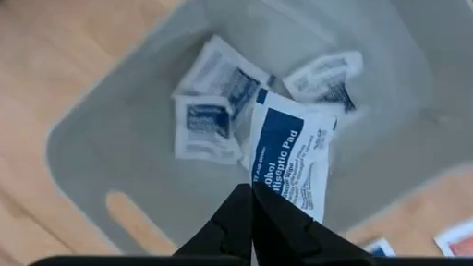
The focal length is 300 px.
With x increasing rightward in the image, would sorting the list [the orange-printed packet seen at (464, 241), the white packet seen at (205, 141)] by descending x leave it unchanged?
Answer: Yes
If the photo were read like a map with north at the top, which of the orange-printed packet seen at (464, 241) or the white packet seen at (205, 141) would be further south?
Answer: The orange-printed packet
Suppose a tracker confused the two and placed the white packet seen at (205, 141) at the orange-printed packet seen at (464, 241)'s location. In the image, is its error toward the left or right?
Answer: Right
